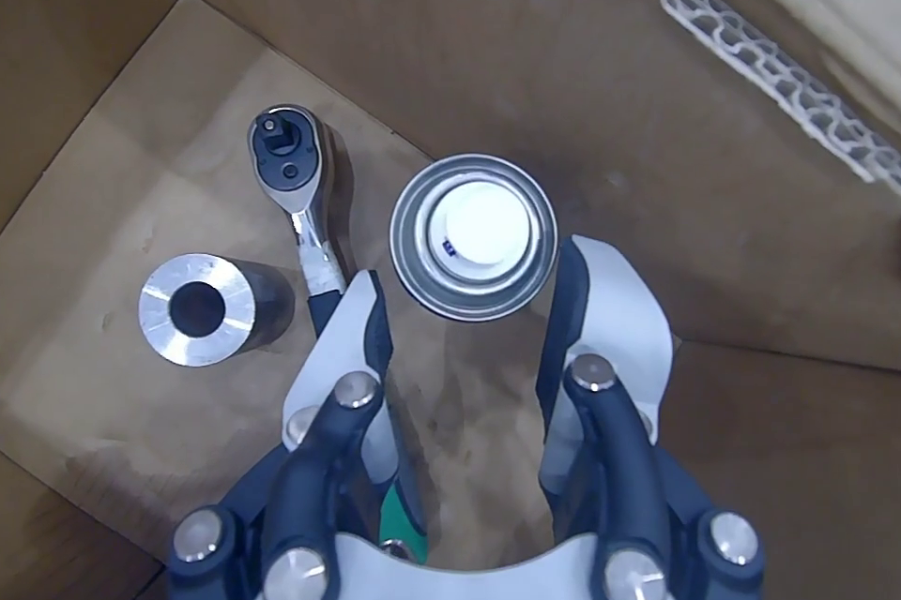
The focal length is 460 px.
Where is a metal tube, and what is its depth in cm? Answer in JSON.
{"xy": [199, 310], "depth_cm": 15.8}
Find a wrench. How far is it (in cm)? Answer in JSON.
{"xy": [283, 155], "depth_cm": 18.1}
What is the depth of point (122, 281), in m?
0.194
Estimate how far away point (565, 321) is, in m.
0.101
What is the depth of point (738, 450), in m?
0.159
